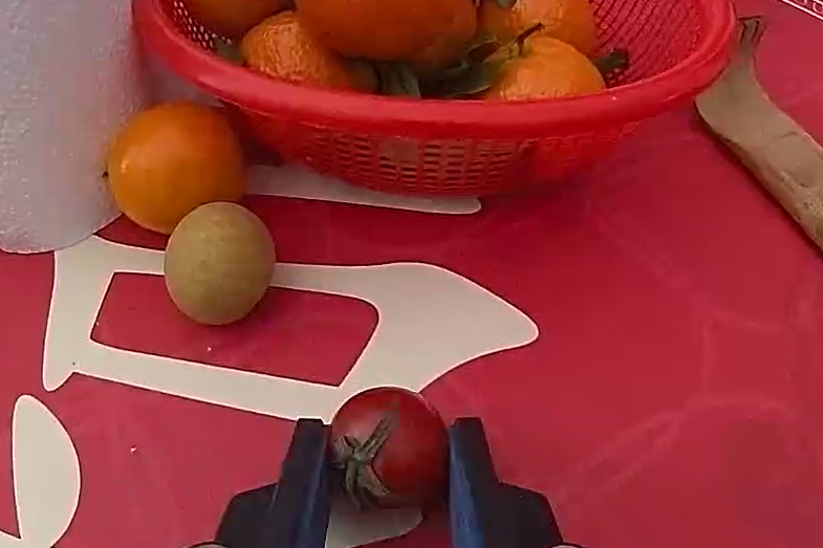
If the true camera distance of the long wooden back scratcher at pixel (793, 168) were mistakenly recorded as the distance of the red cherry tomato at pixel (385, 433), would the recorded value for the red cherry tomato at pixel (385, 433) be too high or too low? Too high
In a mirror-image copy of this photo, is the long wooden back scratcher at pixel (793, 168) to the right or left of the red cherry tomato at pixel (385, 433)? Left
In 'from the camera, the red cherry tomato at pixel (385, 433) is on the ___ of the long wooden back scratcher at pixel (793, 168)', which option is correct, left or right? Left
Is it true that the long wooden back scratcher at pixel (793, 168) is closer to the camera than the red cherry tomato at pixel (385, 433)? No
